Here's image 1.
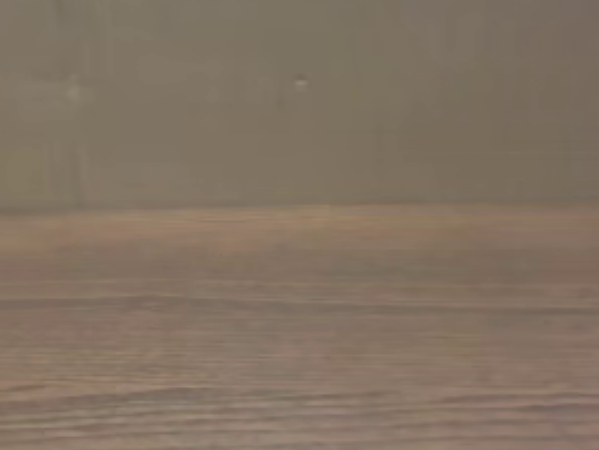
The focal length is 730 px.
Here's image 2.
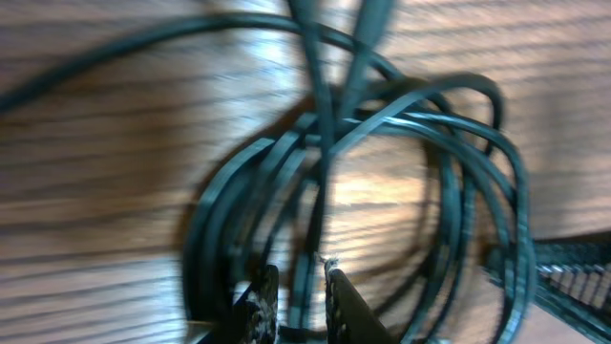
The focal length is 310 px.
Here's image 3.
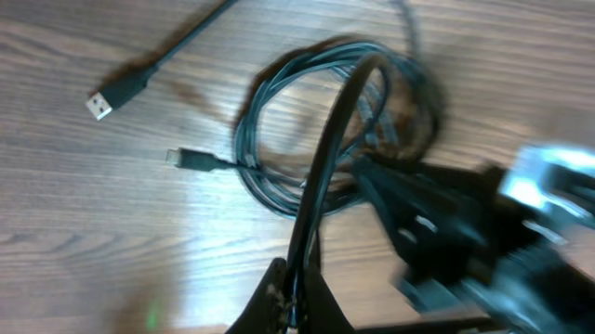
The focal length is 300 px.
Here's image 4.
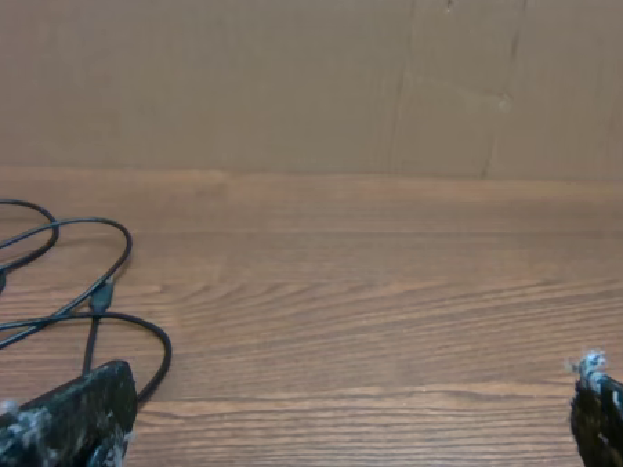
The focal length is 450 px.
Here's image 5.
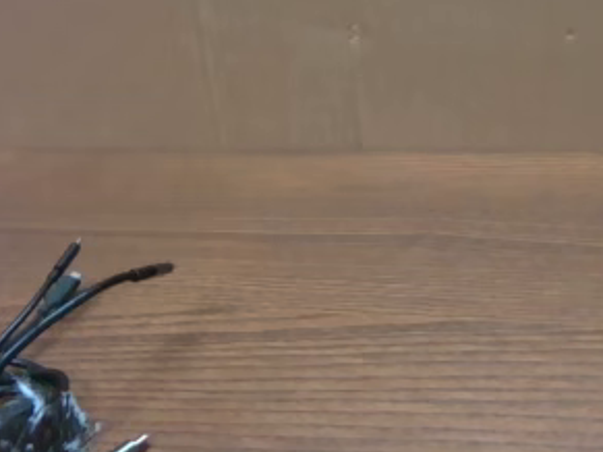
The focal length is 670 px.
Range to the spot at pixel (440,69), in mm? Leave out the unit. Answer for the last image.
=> 586
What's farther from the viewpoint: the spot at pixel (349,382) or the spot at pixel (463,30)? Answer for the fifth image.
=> spot at pixel (463,30)
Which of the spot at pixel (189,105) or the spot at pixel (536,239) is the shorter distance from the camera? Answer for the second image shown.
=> spot at pixel (189,105)
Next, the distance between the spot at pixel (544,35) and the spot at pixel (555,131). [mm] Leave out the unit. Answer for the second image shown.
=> 48
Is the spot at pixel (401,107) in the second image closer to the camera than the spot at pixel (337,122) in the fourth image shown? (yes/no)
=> Yes.
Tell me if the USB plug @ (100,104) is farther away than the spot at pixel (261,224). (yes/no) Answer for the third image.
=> No.
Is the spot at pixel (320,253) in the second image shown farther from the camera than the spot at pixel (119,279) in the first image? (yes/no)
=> No.
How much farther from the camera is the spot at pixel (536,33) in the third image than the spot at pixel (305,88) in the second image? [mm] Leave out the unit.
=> 126
